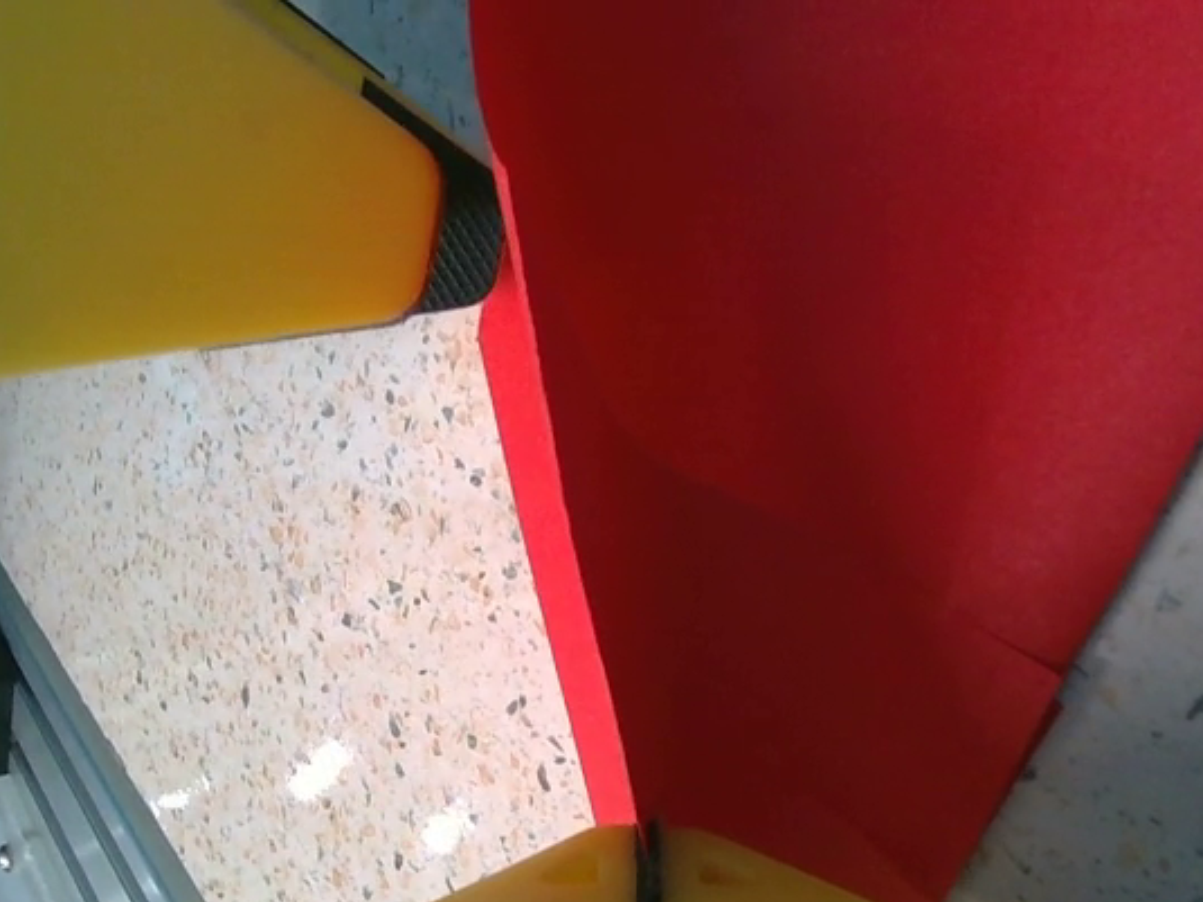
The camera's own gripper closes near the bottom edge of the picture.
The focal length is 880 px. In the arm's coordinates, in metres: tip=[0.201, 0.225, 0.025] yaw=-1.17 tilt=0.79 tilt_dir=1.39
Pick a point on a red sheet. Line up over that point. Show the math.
Red sheet: pixel (878, 309)
Spot straight below the gripper: (749, 827)
Offset right in the image ≈ 0.017 m
Offset up in the image ≈ 0.060 m
Image right, in the arm's axes = (cos(yaw), sin(yaw)) = (cos(-1.17), sin(-1.17)) = (0.390, -0.921)
Image up, in the arm's axes = (-sin(yaw), cos(yaw)) = (0.921, 0.390)
Move = offset right · image right + offset up · image up = 0.017 · (0.390, -0.921) + 0.060 · (0.921, 0.390) = (0.062, 0.008) m
Goal = tip + move = (0.201, 0.225) + (0.062, 0.008) = (0.263, 0.233) m
Distance to move = √(0.062² + 0.008²) = 0.063 m
Lined up before moving (within 0.02 m)? 0.063 ≥ 0.02, so no
